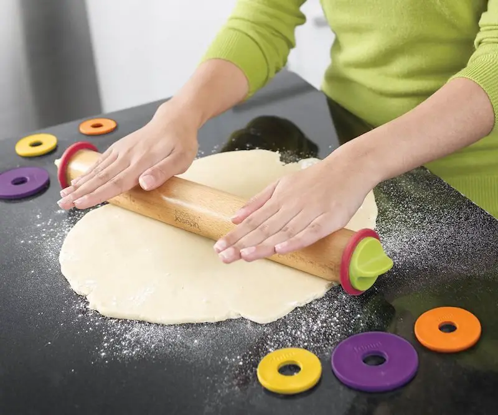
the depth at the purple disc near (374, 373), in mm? 803mm
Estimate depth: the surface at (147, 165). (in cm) 104.3cm
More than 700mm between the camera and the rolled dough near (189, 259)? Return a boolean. True
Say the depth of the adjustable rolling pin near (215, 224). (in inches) 37.9in
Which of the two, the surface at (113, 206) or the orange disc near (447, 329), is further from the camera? The surface at (113, 206)
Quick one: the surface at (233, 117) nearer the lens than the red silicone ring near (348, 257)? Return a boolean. False
